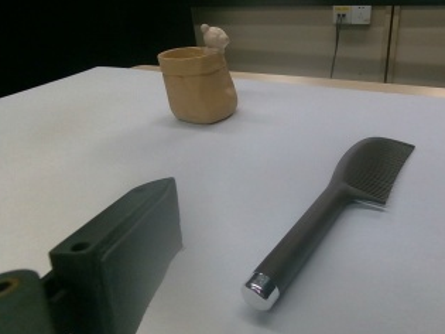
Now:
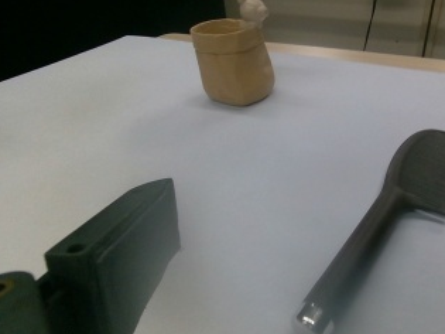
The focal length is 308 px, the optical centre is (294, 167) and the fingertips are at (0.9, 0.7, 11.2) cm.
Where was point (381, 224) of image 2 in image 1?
[325, 211]
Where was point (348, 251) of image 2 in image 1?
[294, 232]
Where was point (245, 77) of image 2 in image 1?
[209, 97]
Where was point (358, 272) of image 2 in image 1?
[303, 250]
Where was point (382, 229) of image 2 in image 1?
[326, 216]
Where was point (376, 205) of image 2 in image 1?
[322, 196]
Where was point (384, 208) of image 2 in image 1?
[329, 198]
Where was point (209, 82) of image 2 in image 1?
[176, 103]
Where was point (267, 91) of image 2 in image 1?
[231, 110]
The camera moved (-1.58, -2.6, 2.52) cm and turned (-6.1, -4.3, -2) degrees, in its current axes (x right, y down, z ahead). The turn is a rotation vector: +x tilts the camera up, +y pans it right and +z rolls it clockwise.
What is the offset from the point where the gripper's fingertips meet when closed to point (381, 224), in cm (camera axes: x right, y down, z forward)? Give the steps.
Same point in image 1: (325, 211)
Lens distortion: small
Without the rotation = (325, 211) rotated by (6.1, 4.3, 2) degrees = (347, 180)
Disparity in y = 180 - 224 = -44 px
Pixels from centre = 180 - 167 = 13 px
Depth = (focal length * move down - pixels from centre * move ahead) / disparity = (308 * (-2.6) - 13 * 2.52) / (-44) = (-800.8 - 32.76) / (-44) = -833.56 / (-44) = 18.9 cm
Right of the camera = (x - centre x) * depth / focal length = (381 - 294) * 18.9 / 308 = 5.3 cm
Down from the camera = (y - centre y) * depth / focal length = (224 - 167) * 18.9 / 308 = 3.5 cm
From the fingertips = (right, down, depth) - fingertips = (5.3, 3.5, 18.9) - (0.9, 0.7, 11.2) = (4.4, 2.8, 7.7) cm
Between the fingers? no
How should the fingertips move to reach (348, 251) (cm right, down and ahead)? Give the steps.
Same point in image 1: (294, 232)
Lens distortion: small
Without the rotation = (294, 232) rotated by (6.1, 4.3, 2) degrees = (315, 199)
Disparity in y = 199 - 251 = -52 px
Pixels from centre = 199 - 167 = 32 px
Depth = (focal length * move down - pixels from centre * move ahead) / disparity = (308 * (-2.6) - 32 * 2.52) / (-52) = (-800.8 - 80.64) / (-52) = -881.44 / (-52) = 17.0 cm
Right of the camera = (x - centre x) * depth / focal length = (348 - 294) * 17.0 / 308 = 3.0 cm
Down from the camera = (y - centre y) * depth / focal length = (251 - 167) * 17.0 / 308 = 4.6 cm
From the fingertips = (right, down, depth) - fingertips = (3.0, 4.6, 17.0) - (0.9, 0.7, 11.2) = (2.1, 3.9, 5.8) cm
Between the fingers? no
